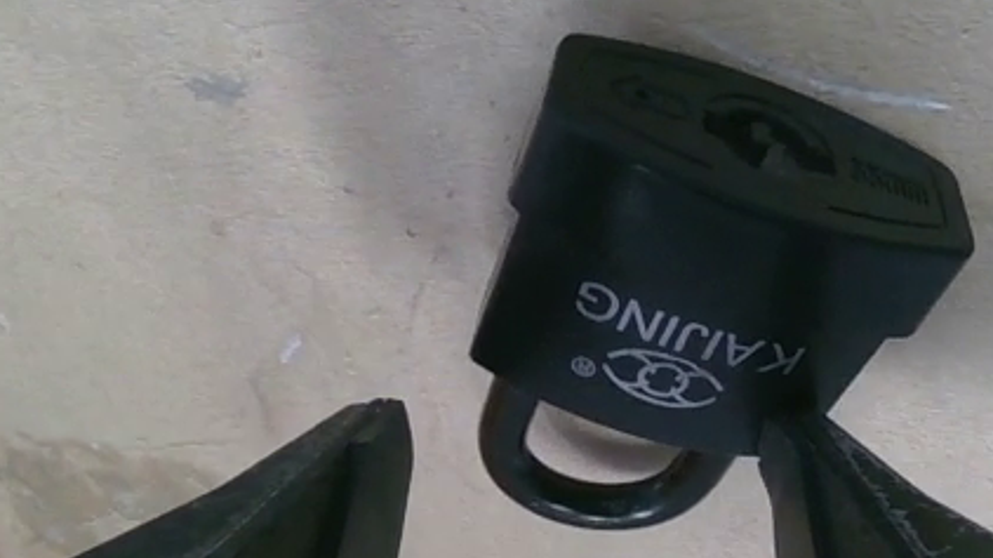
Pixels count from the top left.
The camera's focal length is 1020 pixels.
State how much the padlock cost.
Can't tell from the photo.
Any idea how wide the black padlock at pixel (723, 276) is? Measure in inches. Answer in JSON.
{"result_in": 2.0}
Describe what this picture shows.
A black padlock marked KAIJING lies on a worn, beige surface, with two dark gripper fingers reaching in from the bottom edge.
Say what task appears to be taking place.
The gripper seems to be about to pick up or handle a padlock.
